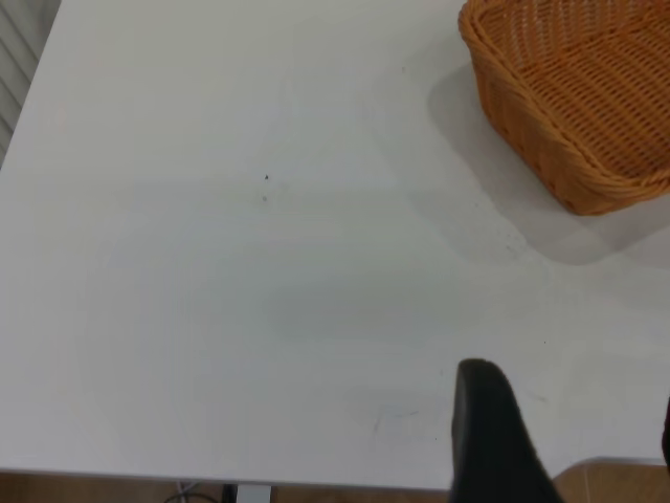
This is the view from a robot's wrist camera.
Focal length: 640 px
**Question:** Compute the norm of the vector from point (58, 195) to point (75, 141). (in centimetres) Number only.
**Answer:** 5.1

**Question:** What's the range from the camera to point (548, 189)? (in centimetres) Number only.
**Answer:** 49.9

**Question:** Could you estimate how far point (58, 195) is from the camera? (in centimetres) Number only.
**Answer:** 49.5

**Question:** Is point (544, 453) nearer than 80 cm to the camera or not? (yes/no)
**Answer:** Yes.

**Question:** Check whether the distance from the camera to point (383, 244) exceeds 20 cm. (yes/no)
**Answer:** Yes.

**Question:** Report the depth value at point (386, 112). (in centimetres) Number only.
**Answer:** 53.4

